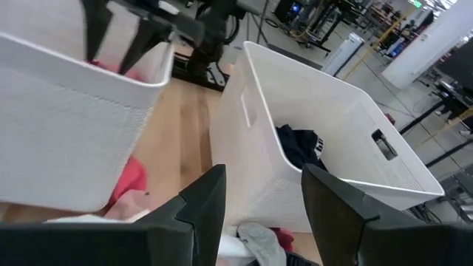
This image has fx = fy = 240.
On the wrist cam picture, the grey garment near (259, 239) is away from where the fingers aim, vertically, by 202 millimetres down.
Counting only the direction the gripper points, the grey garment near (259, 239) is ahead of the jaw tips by 168 millimetres.
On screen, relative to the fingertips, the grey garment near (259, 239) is lower.
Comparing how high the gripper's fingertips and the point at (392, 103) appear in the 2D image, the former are lower.
